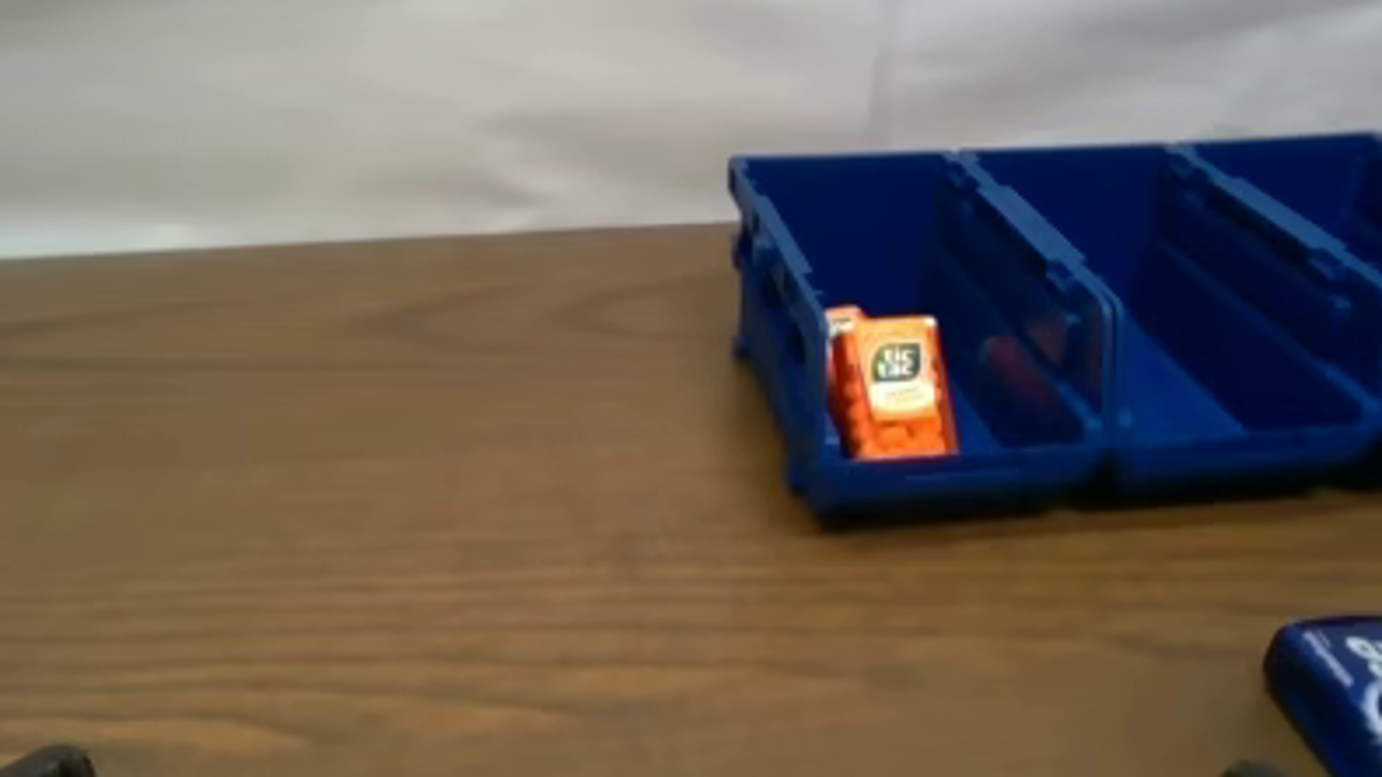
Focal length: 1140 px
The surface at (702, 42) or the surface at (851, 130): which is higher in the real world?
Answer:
the surface at (702, 42)
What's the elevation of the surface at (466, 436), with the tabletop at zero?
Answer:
~0mm
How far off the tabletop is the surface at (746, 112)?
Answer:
~61mm
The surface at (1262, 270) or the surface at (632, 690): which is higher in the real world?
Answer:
the surface at (1262, 270)
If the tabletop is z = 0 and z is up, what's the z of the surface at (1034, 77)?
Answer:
~74mm
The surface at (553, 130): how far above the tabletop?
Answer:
~56mm
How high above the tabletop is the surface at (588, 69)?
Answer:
~87mm
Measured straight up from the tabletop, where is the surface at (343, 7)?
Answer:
~120mm
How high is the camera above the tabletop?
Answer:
~248mm
